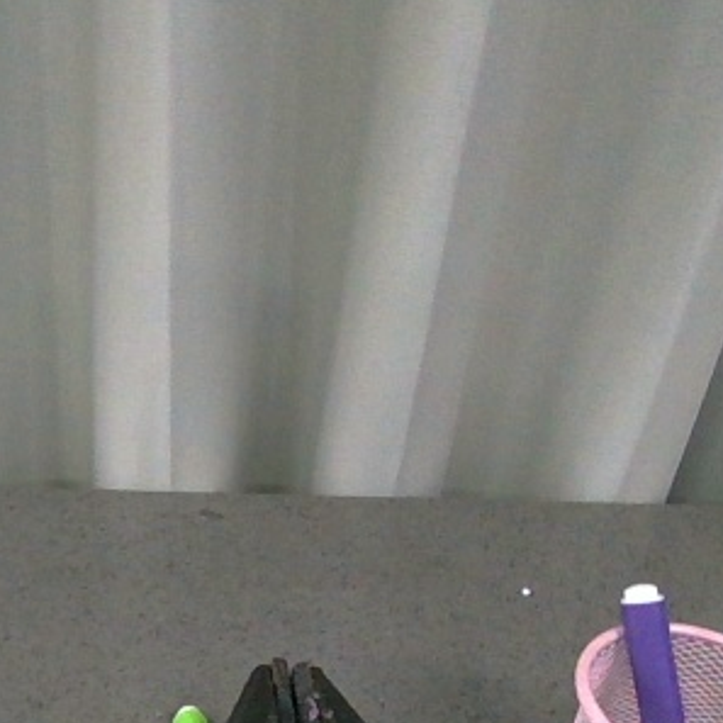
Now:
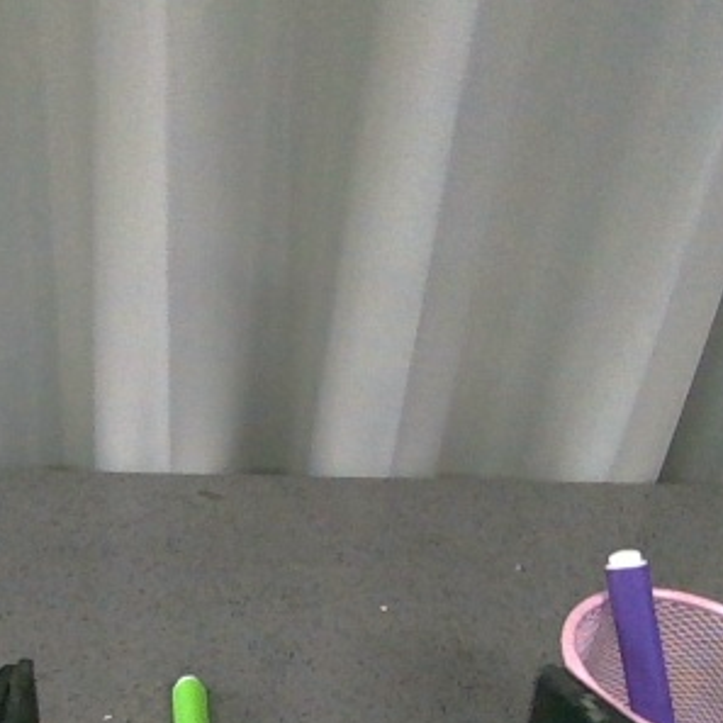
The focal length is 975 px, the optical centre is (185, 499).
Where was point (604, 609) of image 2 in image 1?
[619, 645]
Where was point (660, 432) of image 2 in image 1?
[670, 451]
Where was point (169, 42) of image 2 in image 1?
[172, 54]
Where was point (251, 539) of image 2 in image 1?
[254, 560]
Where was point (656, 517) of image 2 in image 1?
[666, 539]
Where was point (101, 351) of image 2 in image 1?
[101, 367]
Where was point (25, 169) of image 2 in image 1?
[25, 181]
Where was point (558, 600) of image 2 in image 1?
[567, 625]
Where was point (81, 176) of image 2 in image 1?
[82, 189]
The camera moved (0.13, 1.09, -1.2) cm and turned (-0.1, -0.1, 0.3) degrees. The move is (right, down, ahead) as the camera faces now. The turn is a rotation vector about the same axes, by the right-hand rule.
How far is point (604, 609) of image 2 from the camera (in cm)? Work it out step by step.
Same point in image 1: (619, 645)
Lens distortion: small
With the camera's turn undone = (619, 645) rotated by (0.1, 0.1, -0.3) degrees = (622, 641)
Parallax in y = 641 - 609 = 32 px
Pixels from centre = 641 - 499 = 142 px
Depth = (focal length * move down - pixels from centre * move ahead) / parallax = (975 * 1.09 - 142 * (-1.2)) / 32 = (1062.75 - (-170.4)) / 32 = 1233.15 / 32 = 38.5 cm
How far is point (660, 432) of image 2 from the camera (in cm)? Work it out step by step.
Same point in image 1: (670, 451)
Lens distortion: small
With the camera's turn undone = (670, 451) rotated by (0.1, 0.1, -0.3) degrees = (672, 447)
Parallax in y = 447 - 432 = 15 px
Pixels from centre = 447 - 499 = -52 px
Depth = (focal length * move down - pixels from centre * move ahead) / parallax = (975 * 1.09 - (-52) * (-1.2)) / 15 = (1062.75 - 62.4) / 15 = 1000.35 / 15 = 66.7 cm
